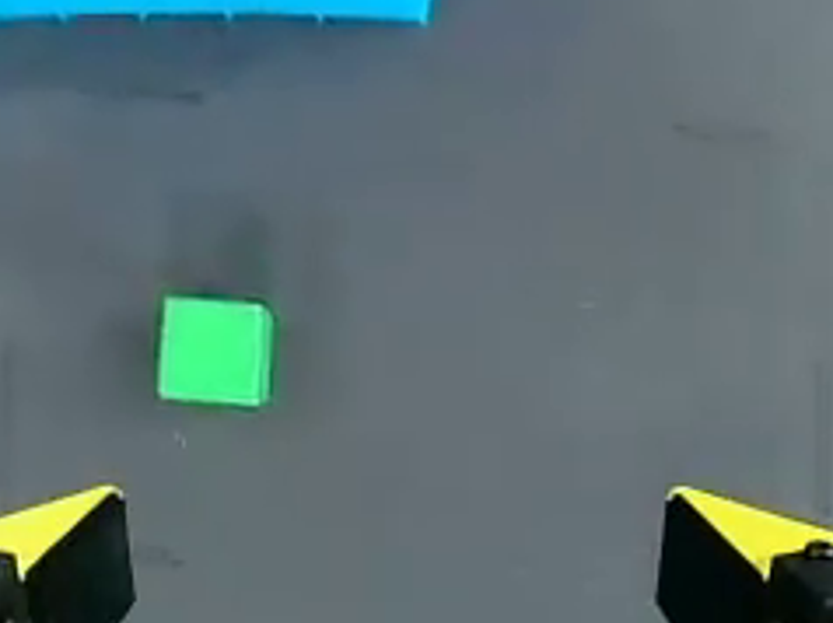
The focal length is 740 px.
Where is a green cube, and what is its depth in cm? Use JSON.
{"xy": [215, 351], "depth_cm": 20.6}
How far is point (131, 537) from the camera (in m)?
0.218
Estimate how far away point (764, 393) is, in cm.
24.3
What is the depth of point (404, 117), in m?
0.255
